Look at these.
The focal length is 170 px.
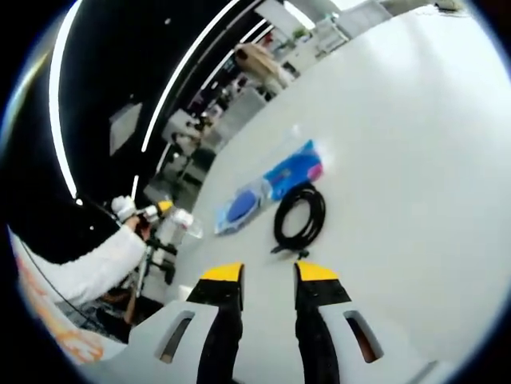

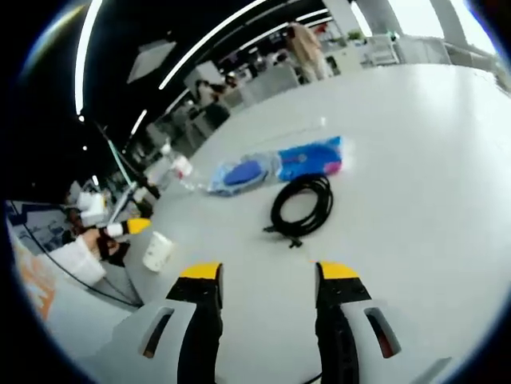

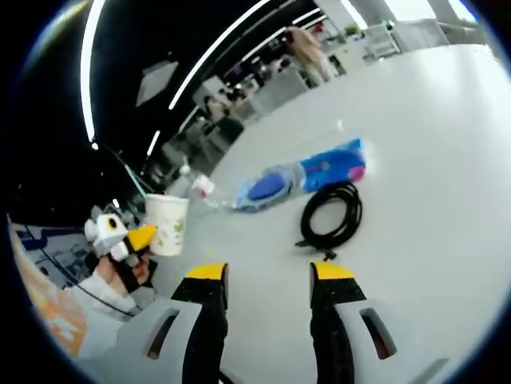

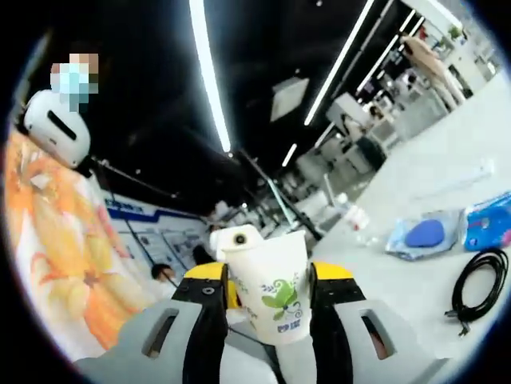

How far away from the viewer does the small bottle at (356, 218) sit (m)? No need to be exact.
0.42
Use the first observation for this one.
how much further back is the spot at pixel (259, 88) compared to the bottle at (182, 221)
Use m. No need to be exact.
2.12
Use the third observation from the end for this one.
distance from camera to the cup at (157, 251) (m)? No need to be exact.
0.32
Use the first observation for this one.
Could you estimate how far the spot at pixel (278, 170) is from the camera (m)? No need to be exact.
0.35
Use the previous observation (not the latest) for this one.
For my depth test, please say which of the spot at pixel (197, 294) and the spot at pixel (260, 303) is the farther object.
spot at pixel (260, 303)
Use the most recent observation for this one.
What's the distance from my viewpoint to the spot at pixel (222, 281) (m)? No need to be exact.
0.08
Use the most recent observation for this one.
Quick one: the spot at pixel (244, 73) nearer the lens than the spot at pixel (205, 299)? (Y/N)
N
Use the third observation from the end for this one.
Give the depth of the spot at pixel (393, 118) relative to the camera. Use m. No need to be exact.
0.29
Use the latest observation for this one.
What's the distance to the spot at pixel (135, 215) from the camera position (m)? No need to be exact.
2.28
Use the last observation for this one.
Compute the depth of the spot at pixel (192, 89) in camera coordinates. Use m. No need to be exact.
1.88
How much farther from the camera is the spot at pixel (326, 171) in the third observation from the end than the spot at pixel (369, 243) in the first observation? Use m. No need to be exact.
0.12
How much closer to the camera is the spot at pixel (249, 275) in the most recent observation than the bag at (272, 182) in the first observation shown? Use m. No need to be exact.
0.27
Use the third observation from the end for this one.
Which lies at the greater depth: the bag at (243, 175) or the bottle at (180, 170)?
bottle
